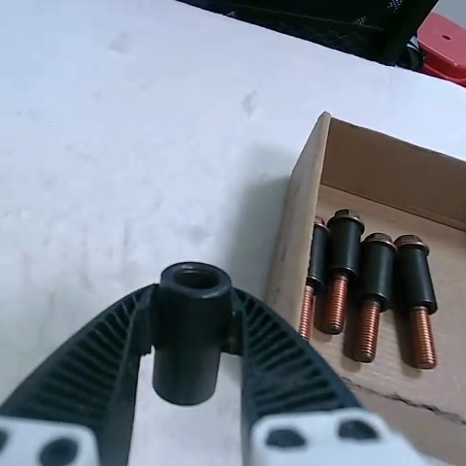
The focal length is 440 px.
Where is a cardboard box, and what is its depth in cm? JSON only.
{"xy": [414, 175], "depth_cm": 26.5}
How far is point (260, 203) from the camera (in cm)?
26.9
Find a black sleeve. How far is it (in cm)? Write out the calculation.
Position in the image: (189, 367)
Endpoints: (196, 262), (196, 404)
Size in pixels = 404 - 262 = 142 px
Actual size ≈ 4.3 cm
Distance = focal length · actual size / size in pixels = 440 · 4.3 / 142 = 13.3 cm
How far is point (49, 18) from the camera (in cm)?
35.5
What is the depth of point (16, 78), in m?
0.299
